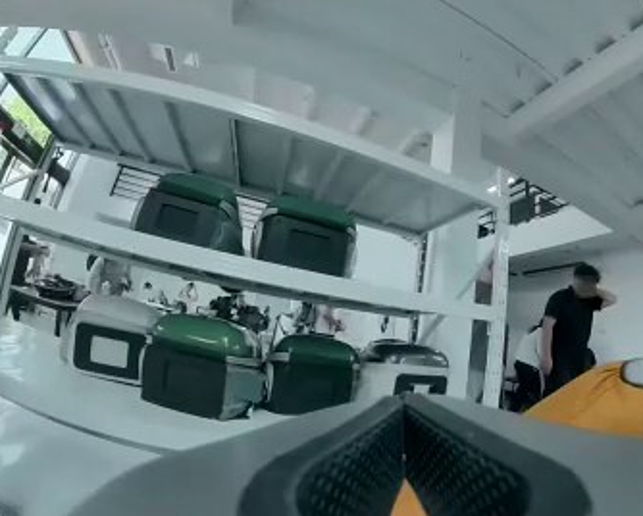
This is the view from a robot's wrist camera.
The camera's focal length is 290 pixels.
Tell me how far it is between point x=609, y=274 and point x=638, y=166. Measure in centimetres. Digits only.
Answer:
232.6
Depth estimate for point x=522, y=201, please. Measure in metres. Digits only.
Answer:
3.702
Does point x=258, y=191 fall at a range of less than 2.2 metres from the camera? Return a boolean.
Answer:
True
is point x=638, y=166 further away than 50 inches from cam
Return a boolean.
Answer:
True
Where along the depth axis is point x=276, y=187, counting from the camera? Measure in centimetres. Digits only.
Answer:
132.8
